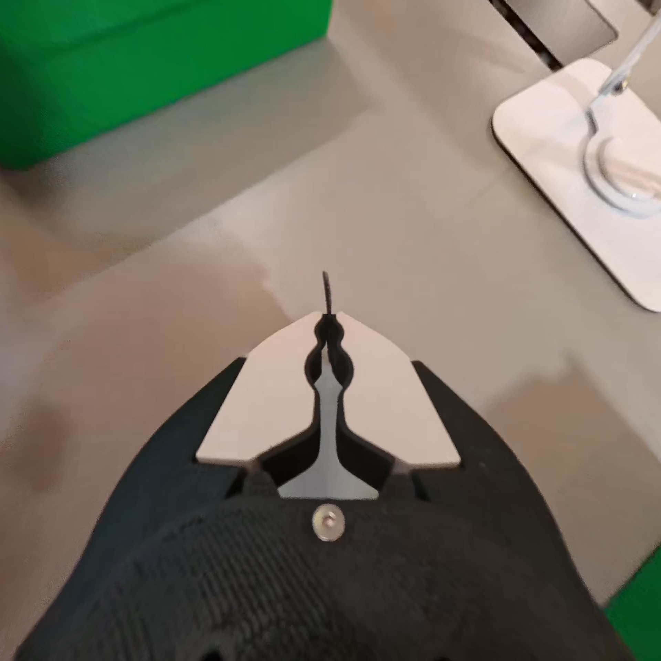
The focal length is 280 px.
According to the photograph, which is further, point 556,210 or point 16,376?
point 556,210

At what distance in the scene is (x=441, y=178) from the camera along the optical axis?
0.230 metres

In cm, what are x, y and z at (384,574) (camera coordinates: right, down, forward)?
(0.9, 3.9, 4.4)

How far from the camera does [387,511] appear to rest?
5.2cm

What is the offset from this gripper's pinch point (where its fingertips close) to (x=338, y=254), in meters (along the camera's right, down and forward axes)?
(0.006, -0.049, 0.058)

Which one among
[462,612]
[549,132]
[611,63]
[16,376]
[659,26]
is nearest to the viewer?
[462,612]

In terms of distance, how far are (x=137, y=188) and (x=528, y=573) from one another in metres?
0.261

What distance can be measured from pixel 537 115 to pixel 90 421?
1.385ft

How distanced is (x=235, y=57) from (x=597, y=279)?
0.337m

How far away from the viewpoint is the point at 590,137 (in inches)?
10.06

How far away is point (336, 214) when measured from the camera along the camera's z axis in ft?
0.688

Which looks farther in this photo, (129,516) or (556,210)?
(556,210)

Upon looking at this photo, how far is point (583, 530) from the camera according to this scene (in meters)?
0.187

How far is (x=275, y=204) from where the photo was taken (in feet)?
0.672

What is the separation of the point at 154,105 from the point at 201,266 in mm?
127

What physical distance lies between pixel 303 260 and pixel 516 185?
199 millimetres

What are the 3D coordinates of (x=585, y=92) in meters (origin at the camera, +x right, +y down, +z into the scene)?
(0.245, -0.228, 0.266)

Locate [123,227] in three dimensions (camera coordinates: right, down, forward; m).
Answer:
(-0.139, -0.069, 0.186)

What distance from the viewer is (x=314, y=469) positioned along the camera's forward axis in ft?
0.567

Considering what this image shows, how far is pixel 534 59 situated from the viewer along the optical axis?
27.2 cm

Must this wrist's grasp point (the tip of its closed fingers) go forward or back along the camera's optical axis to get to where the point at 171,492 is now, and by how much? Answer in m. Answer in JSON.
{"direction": "back", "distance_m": 0.088}

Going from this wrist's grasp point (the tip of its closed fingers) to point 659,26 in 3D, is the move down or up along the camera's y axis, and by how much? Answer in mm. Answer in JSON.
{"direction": "up", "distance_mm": 200}

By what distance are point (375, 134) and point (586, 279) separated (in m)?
0.212

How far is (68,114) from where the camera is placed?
0.173 metres

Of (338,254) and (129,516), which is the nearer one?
(129,516)

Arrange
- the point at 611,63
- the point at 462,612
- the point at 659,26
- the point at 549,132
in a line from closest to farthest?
the point at 462,612, the point at 659,26, the point at 549,132, the point at 611,63

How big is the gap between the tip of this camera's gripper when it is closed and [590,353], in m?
0.215
